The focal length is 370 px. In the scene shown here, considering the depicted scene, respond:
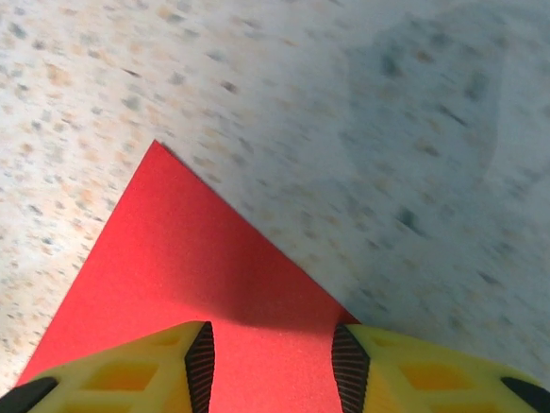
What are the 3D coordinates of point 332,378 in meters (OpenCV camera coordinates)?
(0.015, 0.045, 0.097)

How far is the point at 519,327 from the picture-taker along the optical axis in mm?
78

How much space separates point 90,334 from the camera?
0.407 feet

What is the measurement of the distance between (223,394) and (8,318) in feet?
0.291

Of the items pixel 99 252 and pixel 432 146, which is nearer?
pixel 432 146

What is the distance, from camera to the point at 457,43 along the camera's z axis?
6.7 cm

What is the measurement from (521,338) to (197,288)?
3.08 inches

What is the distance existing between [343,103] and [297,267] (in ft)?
0.132

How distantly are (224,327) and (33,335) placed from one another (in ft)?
0.267

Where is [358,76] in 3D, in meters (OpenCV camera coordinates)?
(0.017, -0.026, 0.074)

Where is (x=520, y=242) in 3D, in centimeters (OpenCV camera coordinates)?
(4.9, 0.7, 7.3)

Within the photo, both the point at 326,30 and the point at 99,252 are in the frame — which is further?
the point at 99,252

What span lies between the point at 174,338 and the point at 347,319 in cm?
4.1

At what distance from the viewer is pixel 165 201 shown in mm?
98

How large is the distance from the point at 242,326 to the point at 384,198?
52 mm

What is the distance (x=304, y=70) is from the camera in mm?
77

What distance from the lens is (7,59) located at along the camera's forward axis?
0.334ft

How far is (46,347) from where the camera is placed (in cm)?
13.4

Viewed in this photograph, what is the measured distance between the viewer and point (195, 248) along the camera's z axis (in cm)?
9.9

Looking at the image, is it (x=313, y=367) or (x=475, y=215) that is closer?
(x=475, y=215)

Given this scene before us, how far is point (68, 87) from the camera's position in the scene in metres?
0.098
